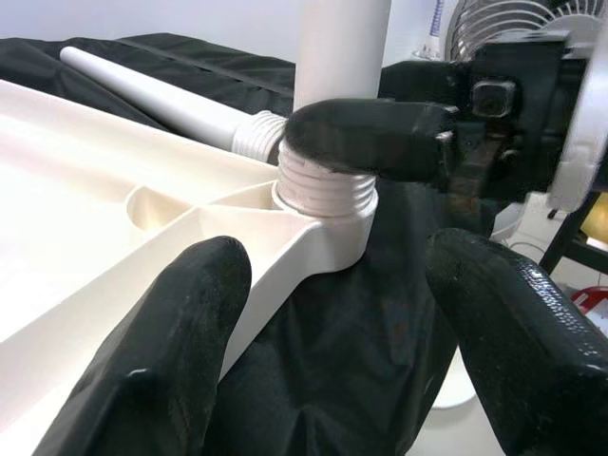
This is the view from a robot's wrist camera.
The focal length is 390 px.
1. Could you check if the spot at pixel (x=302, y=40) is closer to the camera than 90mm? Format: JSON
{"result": false}
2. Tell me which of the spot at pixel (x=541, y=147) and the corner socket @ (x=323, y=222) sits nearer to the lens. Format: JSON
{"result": "spot at pixel (x=541, y=147)"}
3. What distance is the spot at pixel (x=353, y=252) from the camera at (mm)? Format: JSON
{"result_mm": 201}
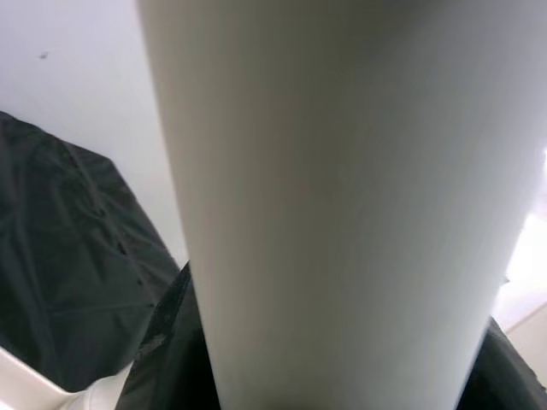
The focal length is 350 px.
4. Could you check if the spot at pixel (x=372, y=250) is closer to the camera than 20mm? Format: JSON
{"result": false}
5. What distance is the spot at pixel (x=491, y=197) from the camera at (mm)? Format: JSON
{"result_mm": 51}
